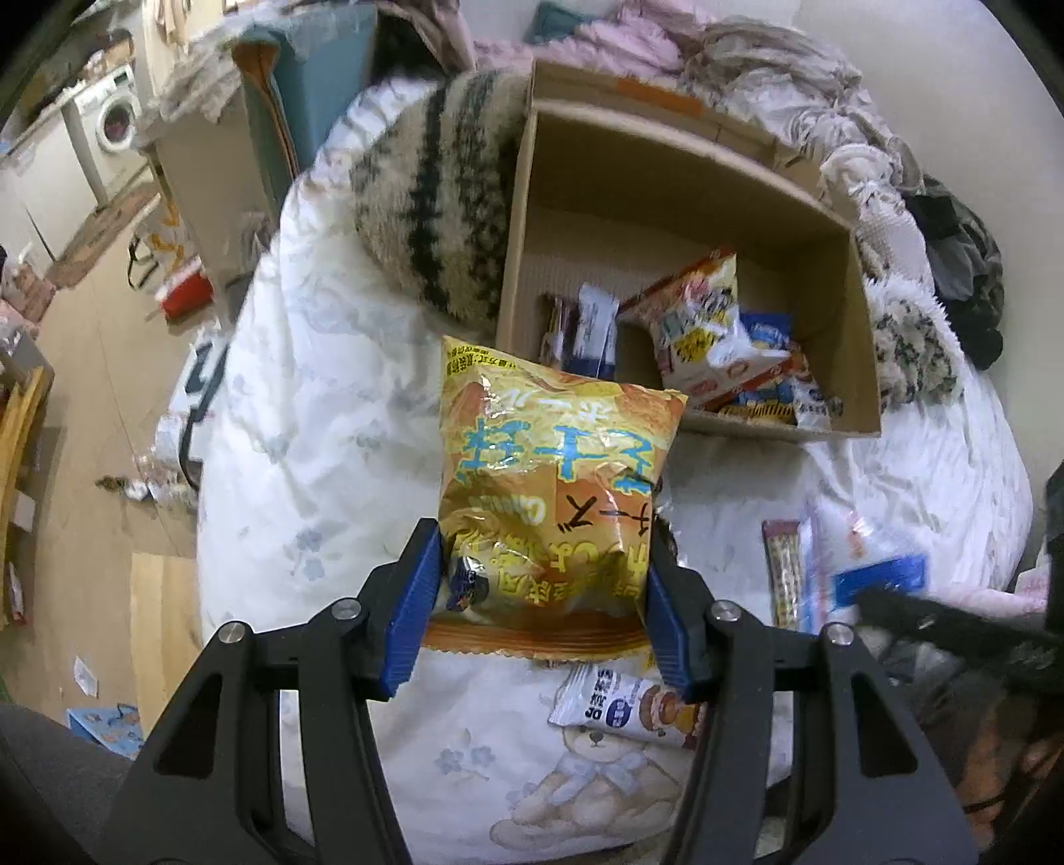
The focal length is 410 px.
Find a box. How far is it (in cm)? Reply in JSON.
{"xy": [630, 184], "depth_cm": 26.4}
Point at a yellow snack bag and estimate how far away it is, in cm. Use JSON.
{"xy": [552, 460], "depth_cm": 10.2}
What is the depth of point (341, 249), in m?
0.32
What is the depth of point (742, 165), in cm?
22.6
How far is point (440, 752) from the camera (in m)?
0.16
